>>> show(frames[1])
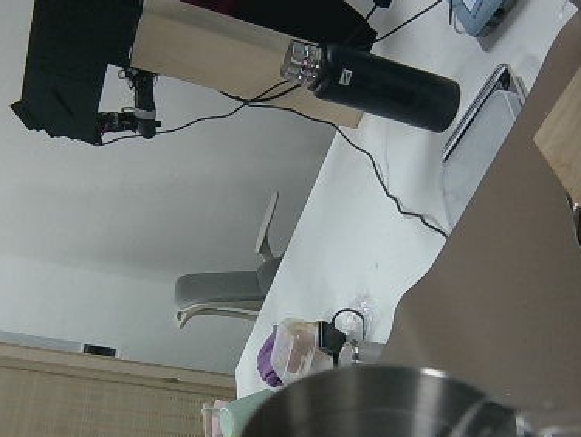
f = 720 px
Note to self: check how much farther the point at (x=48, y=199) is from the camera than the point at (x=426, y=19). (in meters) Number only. 1.669
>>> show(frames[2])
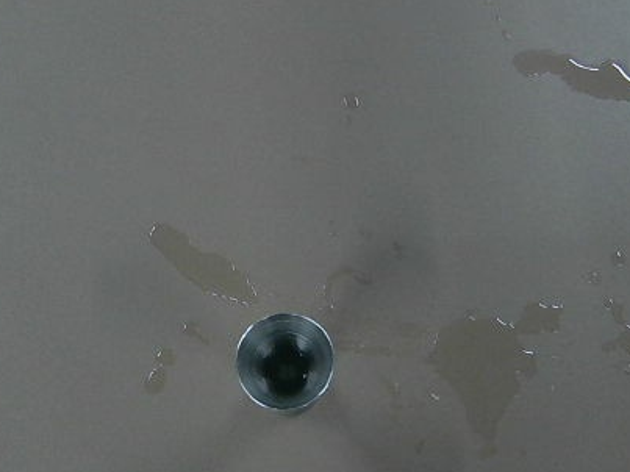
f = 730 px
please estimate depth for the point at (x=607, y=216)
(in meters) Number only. 0.497
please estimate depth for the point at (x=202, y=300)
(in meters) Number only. 0.473
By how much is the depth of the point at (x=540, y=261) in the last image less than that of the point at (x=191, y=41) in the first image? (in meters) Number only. 0.679
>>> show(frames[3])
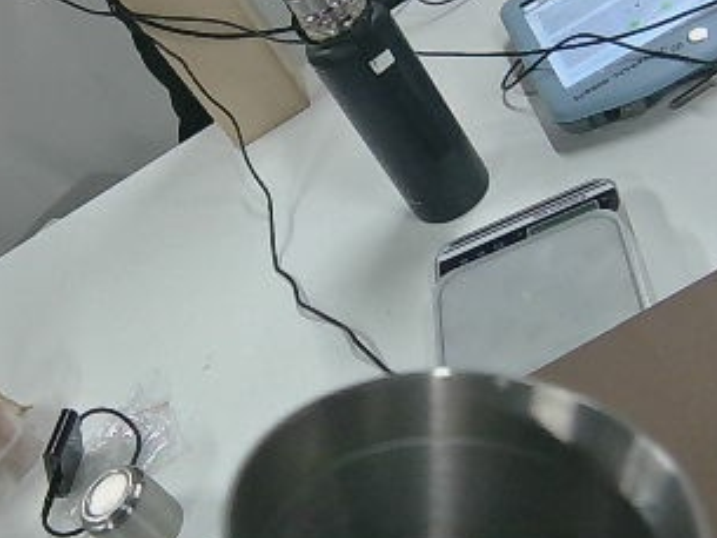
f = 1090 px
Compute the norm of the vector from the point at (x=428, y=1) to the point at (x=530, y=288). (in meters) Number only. 0.533
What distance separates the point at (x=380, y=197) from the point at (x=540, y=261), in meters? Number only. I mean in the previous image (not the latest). 0.117
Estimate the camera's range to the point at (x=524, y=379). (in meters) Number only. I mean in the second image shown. 0.464
